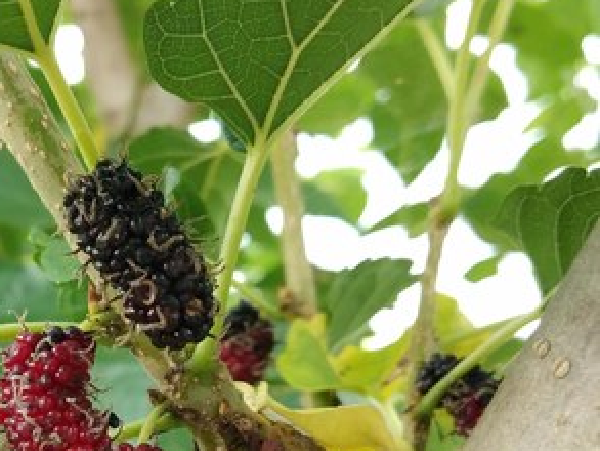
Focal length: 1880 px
Does the black mulberry fruit at (142, 253) measure wider than 29 millimetres across? Format: JSON Answer: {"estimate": false}
What does the black mulberry fruit at (142, 253) measure lengthwise? Report lengths in millimetres. Format: JSON Answer: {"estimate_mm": 26}
